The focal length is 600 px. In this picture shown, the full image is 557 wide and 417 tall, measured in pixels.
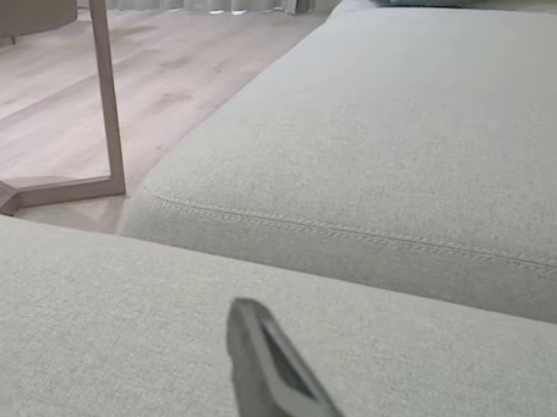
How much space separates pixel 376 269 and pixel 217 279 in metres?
0.197

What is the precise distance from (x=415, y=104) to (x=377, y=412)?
0.562 m

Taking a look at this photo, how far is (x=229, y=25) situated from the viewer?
11.351 ft

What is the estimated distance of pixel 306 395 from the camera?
0.284 ft

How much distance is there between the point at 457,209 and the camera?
0.600 meters

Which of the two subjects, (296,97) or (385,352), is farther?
(296,97)

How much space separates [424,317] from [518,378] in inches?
2.66

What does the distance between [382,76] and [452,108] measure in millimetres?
161

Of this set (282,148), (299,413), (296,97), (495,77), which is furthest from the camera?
(495,77)

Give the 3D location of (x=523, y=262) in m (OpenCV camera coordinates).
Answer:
(0.194, 0.047, 0.565)

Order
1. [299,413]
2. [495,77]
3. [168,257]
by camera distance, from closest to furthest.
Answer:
1. [299,413]
2. [168,257]
3. [495,77]

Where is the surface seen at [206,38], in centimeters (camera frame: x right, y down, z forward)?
(-36.1, -84.3, 310.6)

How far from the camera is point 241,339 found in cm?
9.8

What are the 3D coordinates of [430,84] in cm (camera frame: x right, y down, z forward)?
(18.9, -15.9, 89.8)

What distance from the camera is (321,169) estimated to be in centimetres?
65.3

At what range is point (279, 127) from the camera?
73.9 cm

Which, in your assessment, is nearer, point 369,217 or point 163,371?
point 163,371

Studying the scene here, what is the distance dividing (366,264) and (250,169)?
15.9 cm

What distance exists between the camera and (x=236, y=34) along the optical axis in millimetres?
3208

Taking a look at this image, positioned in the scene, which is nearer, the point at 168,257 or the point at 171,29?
the point at 168,257

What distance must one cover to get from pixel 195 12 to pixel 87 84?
1.632m

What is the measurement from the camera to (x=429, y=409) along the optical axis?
0.313 metres

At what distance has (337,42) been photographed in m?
1.180
